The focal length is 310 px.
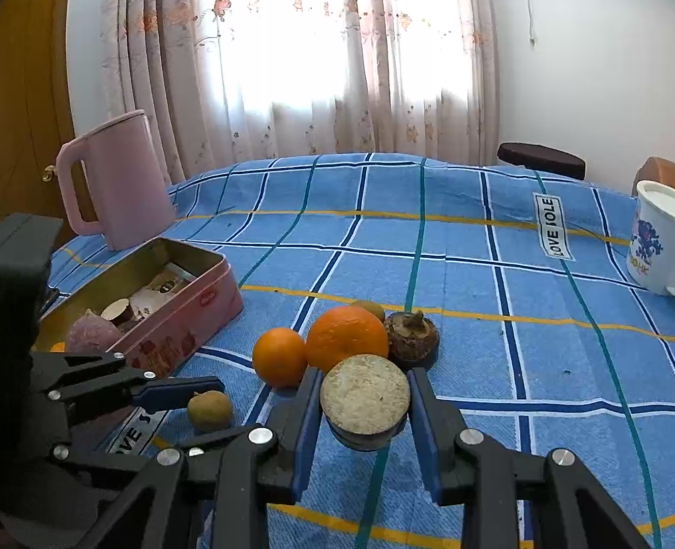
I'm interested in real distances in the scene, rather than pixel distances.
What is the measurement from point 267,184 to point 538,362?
413 mm

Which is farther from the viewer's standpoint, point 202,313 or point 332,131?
point 332,131

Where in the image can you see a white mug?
[665,246]

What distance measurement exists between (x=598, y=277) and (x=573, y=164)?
1771mm

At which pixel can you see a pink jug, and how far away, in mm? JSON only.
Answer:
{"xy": [115, 182], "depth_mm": 388}

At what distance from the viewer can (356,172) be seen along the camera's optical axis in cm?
40.0

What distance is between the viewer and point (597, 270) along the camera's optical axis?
23.9 centimetres

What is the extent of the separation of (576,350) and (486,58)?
7.852 ft

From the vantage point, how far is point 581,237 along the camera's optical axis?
0.277 metres

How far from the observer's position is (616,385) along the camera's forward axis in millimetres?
130

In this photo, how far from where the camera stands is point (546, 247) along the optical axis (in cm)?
28.2

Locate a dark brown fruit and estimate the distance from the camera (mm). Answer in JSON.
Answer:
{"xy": [413, 337], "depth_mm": 179}

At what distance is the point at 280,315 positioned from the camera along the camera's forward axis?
24.1 cm

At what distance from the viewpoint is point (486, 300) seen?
223mm

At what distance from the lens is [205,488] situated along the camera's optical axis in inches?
2.42

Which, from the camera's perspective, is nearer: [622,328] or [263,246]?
[622,328]

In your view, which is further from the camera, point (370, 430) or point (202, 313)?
point (202, 313)

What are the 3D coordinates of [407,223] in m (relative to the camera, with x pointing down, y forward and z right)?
(-0.059, 0.348, 0.079)

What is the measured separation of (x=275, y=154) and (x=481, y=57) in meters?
1.709

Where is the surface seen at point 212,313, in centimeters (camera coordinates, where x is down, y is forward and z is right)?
(2.9, 22.9, -9.8)
